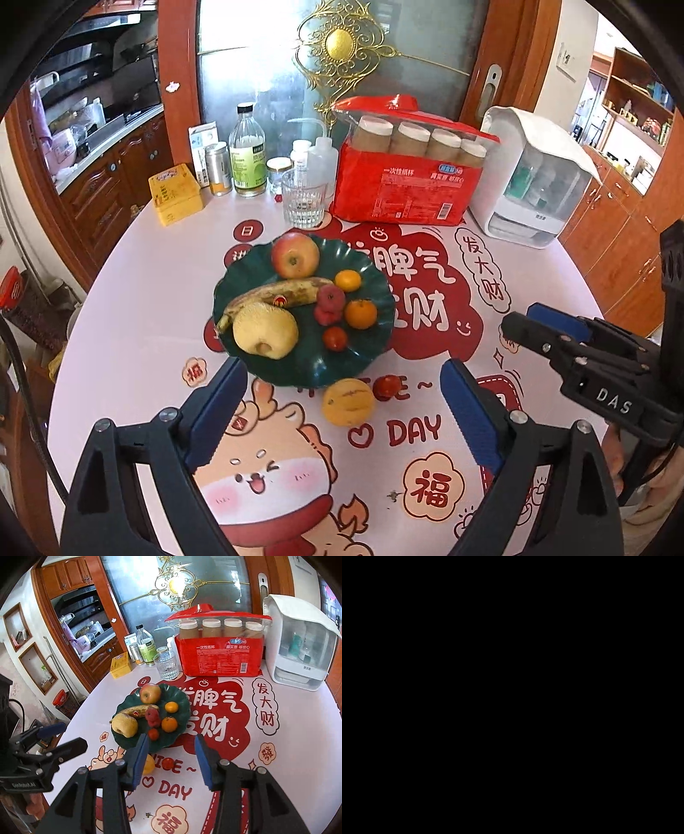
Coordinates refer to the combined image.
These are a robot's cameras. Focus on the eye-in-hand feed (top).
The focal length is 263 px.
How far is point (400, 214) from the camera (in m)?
0.472
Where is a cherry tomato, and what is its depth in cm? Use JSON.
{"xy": [389, 386], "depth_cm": 28.4}
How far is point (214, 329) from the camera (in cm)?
32.1
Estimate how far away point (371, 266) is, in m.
0.386
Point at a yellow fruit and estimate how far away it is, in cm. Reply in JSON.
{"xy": [348, 402], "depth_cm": 23.8}
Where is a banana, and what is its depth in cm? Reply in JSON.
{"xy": [278, 295], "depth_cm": 31.9}
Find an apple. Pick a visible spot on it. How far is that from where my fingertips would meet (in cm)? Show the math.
Where the fingertips would meet: pixel (339, 357), depth ≈ 13.1 cm
Apple: pixel (294, 256), depth ≈ 34.6 cm
Forward = object depth - fingertip depth = 34.6 - 13.1 = 21.5 cm
Right of the fingertips ≈ -6.0 cm
Down from the fingertips ≈ -8.0 cm
Distance = sqrt(forward^2 + right^2 + down^2) = sqrt(21.5^2 + (-6.0)^2 + (-8.0)^2) = 23.7 cm
